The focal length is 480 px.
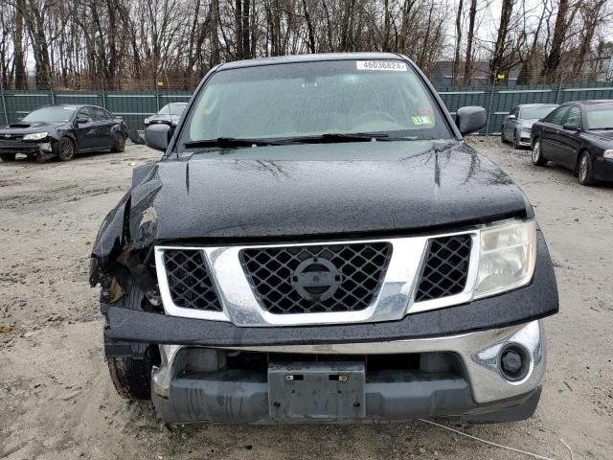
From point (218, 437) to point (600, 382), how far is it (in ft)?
6.84

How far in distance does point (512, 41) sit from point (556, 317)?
27.5 metres

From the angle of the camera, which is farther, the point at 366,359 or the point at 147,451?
the point at 147,451

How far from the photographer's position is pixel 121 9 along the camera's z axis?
105 feet

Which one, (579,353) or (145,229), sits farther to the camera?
(579,353)

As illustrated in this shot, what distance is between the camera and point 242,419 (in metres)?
1.67

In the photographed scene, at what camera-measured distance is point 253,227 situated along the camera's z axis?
164 centimetres

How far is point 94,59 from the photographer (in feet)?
115

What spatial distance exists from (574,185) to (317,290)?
28.7ft

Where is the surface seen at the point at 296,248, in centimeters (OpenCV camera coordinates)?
(-3, 6, 164)

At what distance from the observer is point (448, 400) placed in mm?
1622

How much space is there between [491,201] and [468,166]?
0.43 m

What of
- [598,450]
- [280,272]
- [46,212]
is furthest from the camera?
[46,212]

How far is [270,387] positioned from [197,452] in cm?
78

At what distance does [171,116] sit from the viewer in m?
16.3

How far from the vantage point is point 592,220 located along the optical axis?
6363 mm

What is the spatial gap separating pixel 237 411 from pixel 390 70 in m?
2.38

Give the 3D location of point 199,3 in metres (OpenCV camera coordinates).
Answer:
(-6.96, -14.76, 31.55)

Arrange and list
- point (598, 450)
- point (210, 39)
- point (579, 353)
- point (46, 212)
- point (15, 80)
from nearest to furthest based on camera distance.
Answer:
point (598, 450)
point (579, 353)
point (46, 212)
point (15, 80)
point (210, 39)

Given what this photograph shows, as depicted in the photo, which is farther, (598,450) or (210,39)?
(210,39)

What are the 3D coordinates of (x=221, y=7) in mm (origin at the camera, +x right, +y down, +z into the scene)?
(-5237, -13758, 29906)

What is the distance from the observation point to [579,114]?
921 cm

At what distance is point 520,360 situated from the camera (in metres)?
1.71
